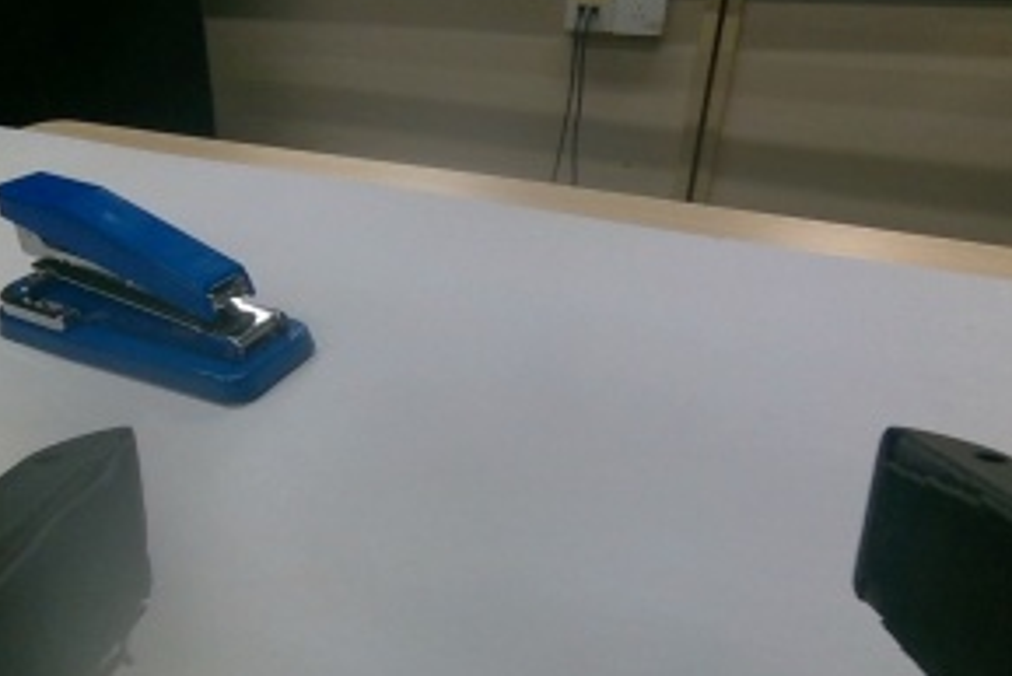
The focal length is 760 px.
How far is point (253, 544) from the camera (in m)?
0.212
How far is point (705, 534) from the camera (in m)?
0.211
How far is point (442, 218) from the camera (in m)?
0.404
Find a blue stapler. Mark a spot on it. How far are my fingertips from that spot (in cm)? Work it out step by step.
Where the fingertips would meet: pixel (489, 449), depth ≈ 11.2 cm
Blue stapler: pixel (127, 302), depth ≈ 28.6 cm
Ahead = object depth − fingertip depth = 28.6 − 11.2 = 17.4 cm
Right of the fingertips ≈ -12.2 cm
Down from the fingertips ≈ -4.5 cm
Total distance = √(ahead² + right² + down²) = √(17.4² + (-12.2)² + (-4.5)²) = 21.7 cm
